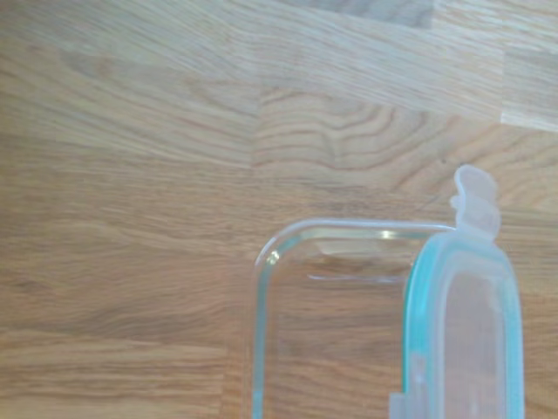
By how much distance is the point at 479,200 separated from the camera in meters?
0.32

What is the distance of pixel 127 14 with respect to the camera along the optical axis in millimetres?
302

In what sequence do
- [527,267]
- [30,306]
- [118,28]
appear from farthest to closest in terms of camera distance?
[527,267]
[118,28]
[30,306]

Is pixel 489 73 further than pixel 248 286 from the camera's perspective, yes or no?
Yes

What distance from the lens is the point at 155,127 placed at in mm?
298

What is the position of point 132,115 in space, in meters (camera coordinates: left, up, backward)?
(0.087, 0.055, -0.297)

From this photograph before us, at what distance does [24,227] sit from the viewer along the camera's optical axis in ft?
0.93

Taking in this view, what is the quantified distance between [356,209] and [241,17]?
0.13 meters

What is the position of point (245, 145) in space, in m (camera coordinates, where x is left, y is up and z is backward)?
(0.024, 0.040, -0.304)

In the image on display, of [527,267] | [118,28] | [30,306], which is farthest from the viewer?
[527,267]

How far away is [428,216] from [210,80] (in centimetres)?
15.2

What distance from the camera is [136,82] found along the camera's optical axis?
0.981 feet

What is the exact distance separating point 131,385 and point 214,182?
11.8 cm

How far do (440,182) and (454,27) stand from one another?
0.10 meters

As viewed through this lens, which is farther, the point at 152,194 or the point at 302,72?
the point at 302,72

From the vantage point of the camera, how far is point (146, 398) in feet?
0.92

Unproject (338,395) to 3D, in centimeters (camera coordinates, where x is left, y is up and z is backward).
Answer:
(-3.0, -10.3, -29.6)

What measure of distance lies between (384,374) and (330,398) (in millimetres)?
34

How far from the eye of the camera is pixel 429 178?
318mm

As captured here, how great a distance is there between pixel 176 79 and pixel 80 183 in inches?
3.13

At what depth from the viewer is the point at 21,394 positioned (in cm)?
27.3

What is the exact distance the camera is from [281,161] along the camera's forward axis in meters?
0.31

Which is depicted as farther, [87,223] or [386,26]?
[386,26]
